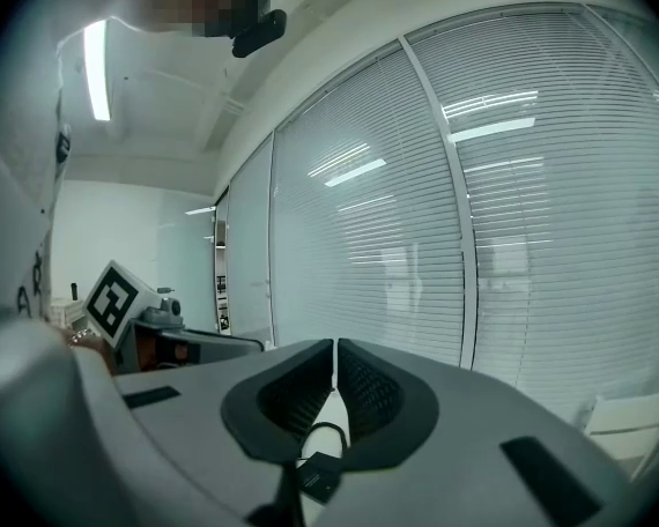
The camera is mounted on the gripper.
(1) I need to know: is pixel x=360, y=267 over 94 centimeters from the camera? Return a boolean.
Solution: False
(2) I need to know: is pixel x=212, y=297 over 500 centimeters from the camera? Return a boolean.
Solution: False
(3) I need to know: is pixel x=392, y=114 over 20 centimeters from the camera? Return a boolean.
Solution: True
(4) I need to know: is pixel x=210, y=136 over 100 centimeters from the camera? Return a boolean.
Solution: True
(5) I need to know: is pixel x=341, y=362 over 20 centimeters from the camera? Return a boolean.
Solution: False
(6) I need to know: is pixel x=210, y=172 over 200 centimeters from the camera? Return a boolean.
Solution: True
